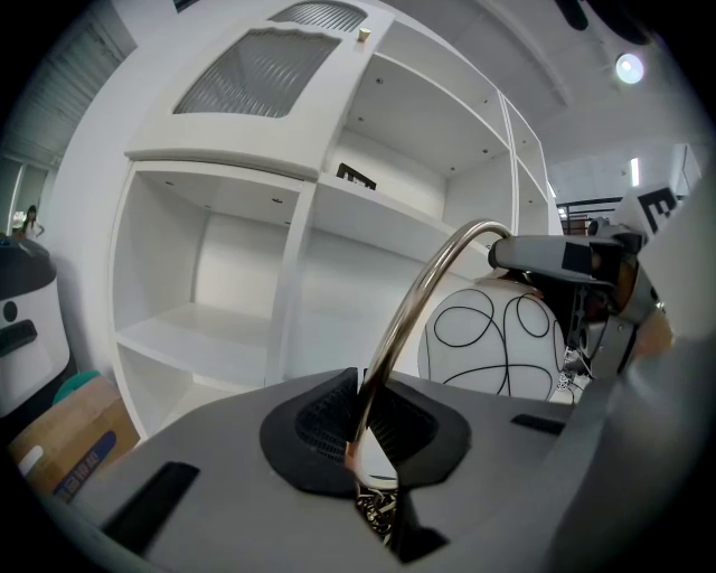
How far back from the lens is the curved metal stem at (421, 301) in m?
0.084
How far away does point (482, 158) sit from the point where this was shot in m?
0.340
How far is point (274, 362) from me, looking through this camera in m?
0.177
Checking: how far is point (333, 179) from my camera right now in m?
0.173
